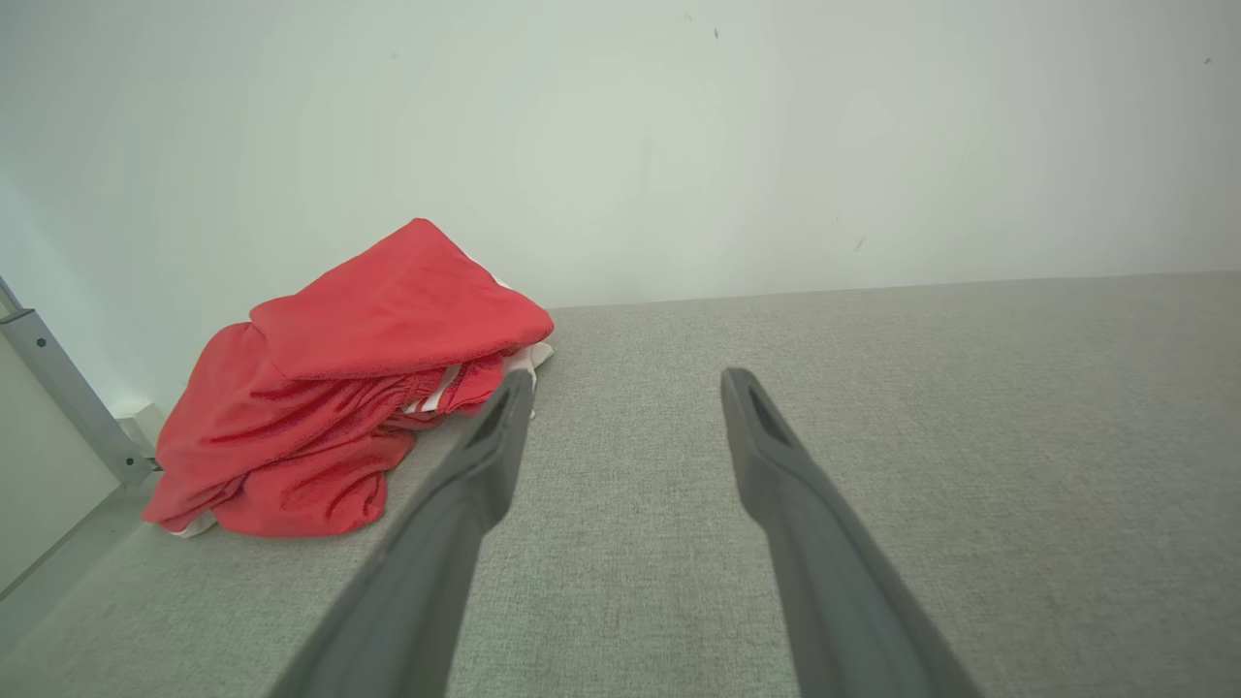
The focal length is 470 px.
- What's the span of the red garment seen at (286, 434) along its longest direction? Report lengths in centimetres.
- Best guess, 22.3 centimetres.
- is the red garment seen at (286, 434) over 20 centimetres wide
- No.
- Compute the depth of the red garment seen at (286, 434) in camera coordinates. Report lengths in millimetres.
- I'd estimate 239 millimetres.
